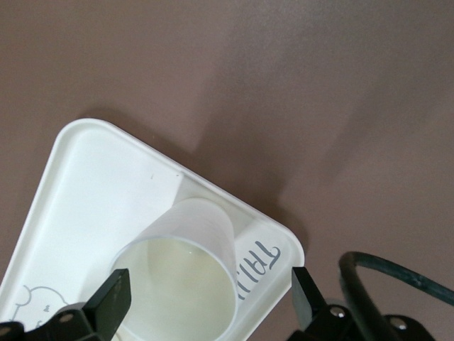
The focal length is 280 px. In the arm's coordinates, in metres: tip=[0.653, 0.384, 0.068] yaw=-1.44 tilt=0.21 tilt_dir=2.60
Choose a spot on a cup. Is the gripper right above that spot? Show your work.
Cup: pixel (180, 310)
Where the gripper would land: (224, 225)
Error right in the picture: about -0.025 m
Error up in the picture: about -0.041 m
Picture right, in the arm's axes = (cos(yaw), sin(yaw)) = (cos(-1.44), sin(-1.44)) = (0.130, -0.991)
Picture up, in the arm's axes = (-sin(yaw), cos(yaw)) = (0.991, 0.130)
Move = error right * picture right + error up * picture up = -0.025 * (0.130, -0.991) + (-0.041) * (0.991, 0.130) = (-0.044, 0.019) m
New position = tip + move = (0.653, 0.384) + (-0.044, 0.019) = (0.609, 0.403) m
Length of the move = sqrt((-0.044)^2 + 0.019^2) = 0.048 m
Lined up (within 0.02 m)? 0.048 >= 0.02, so no
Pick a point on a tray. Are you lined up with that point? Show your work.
Tray: pixel (106, 185)
Where the gripper would land: (224, 225)
Error right in the picture: about -0.099 m
Error up in the picture: about 0.030 m
Picture right, in the arm's axes = (cos(yaw), sin(yaw)) = (cos(-1.44), sin(-1.44)) = (0.130, -0.991)
Picture up, in the arm's axes = (-sin(yaw), cos(yaw)) = (0.991, 0.130)
Move = error right * picture right + error up * picture up = -0.099 * (0.130, -0.991) + 0.030 * (0.991, 0.130) = (0.017, 0.102) m
New position = tip + move = (0.653, 0.384) + (0.017, 0.102) = (0.670, 0.486) m
Length of the move = sqrt(0.017^2 + 0.102^2) = 0.103 m
Lined up (within 0.02 m)? 0.103 >= 0.02, so no
